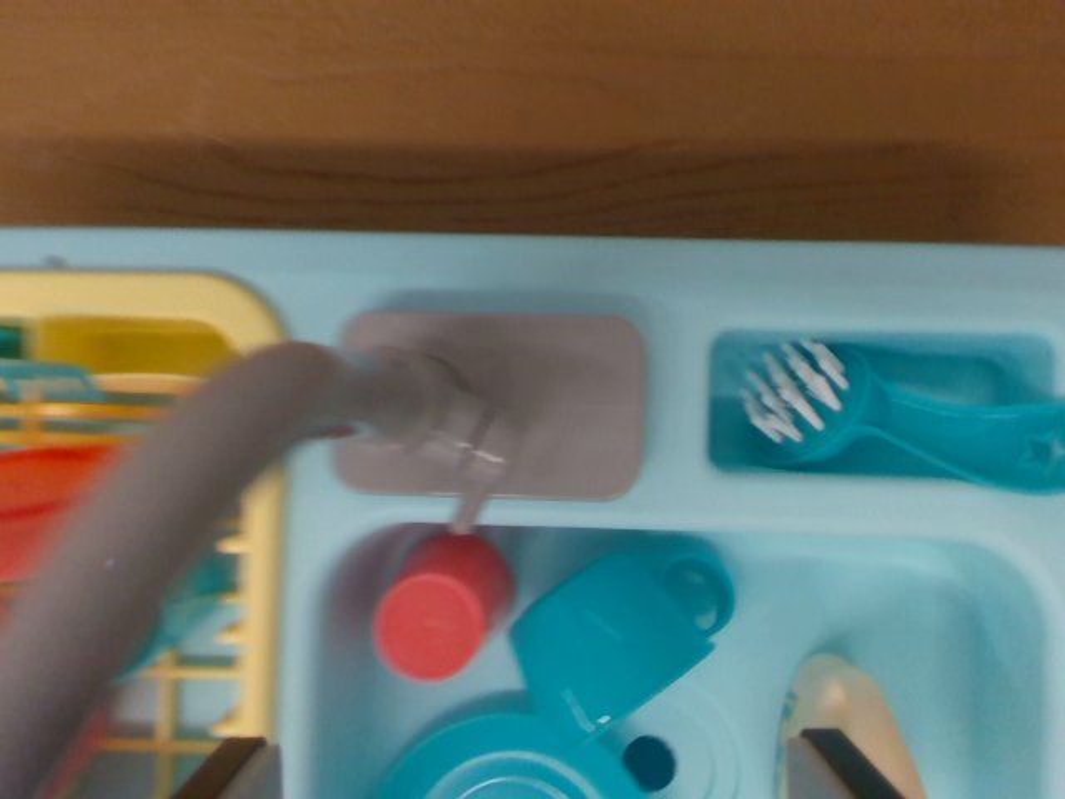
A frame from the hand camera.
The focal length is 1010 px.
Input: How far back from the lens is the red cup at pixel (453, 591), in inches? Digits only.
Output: 11.4
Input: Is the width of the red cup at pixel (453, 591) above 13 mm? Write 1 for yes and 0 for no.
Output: 1
